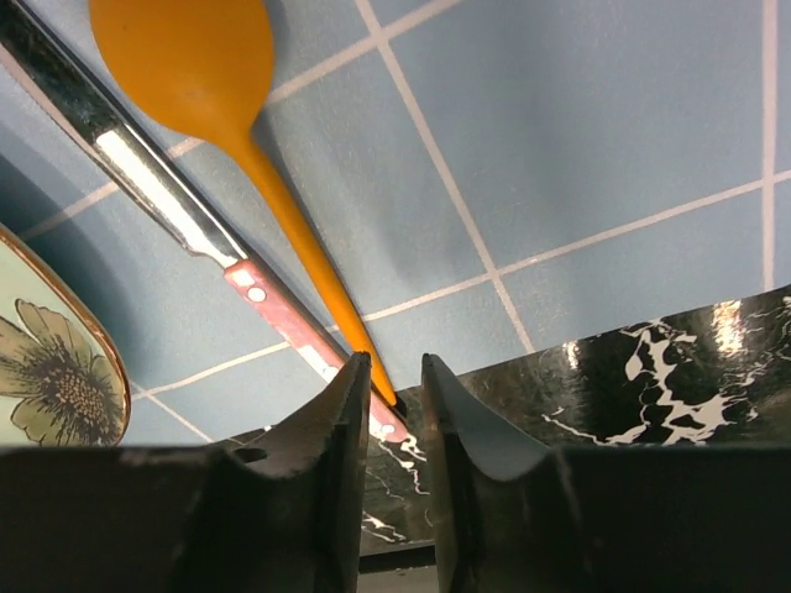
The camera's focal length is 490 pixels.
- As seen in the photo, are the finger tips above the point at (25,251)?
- No
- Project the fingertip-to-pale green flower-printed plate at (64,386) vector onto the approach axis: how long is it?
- 2.1 cm
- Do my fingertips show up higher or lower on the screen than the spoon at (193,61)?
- Lower
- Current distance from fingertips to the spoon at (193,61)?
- 9.6 cm
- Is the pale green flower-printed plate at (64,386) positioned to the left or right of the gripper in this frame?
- Left
